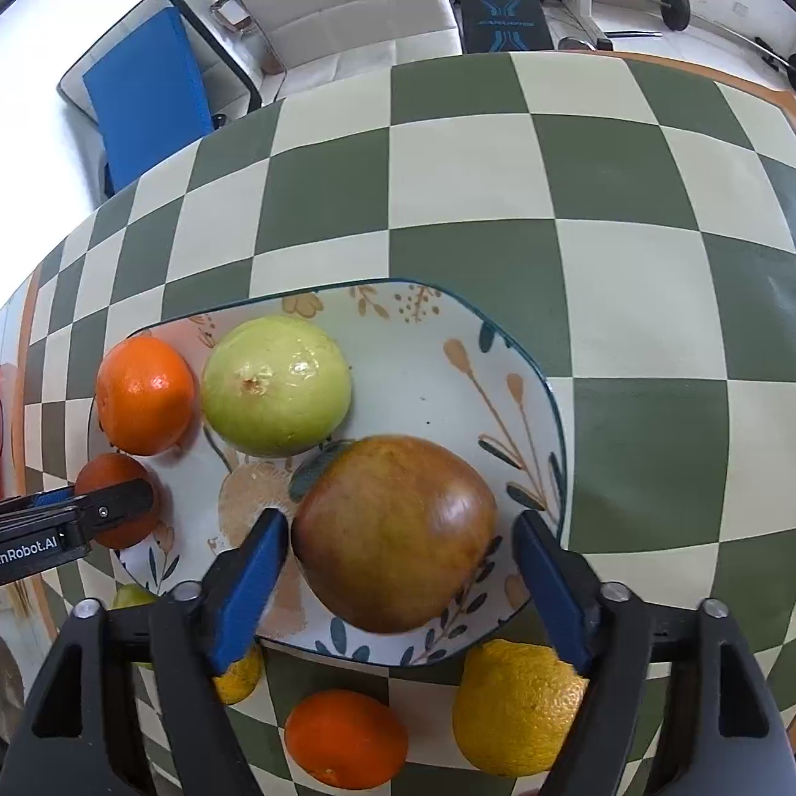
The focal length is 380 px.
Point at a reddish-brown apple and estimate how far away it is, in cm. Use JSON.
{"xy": [395, 531], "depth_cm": 9.2}
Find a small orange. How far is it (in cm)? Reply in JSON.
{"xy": [346, 738], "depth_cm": 12.3}
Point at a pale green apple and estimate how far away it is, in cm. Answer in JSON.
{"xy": [277, 386], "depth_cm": 11.0}
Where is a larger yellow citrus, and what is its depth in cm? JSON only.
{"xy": [515, 708], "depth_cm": 9.8}
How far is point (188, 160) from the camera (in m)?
0.21
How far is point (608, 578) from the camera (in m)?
0.14
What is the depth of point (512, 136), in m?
0.15
